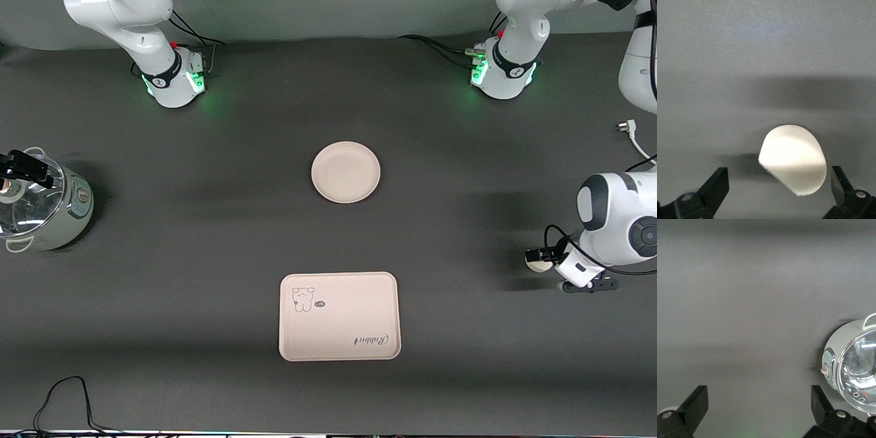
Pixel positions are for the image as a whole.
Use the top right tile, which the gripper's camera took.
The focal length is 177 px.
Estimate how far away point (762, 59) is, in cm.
15.1
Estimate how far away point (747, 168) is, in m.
0.185
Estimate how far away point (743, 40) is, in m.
0.147
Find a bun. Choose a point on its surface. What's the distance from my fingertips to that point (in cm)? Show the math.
Where the fingertips would meet: at (780, 178), depth ~ 16.4 cm
Bun: at (793, 159), depth ~ 15.2 cm
Ahead = object depth - fingertip depth = 15.2 - 16.4 = -1.2 cm
Right of the fingertips ~ 1.2 cm
Down from the fingertips ~ -2.1 cm
Straight-line distance = sqrt(ahead**2 + right**2 + down**2) = sqrt((-1.2)**2 + 1.2**2 + (-2.1)**2) = 2.7 cm
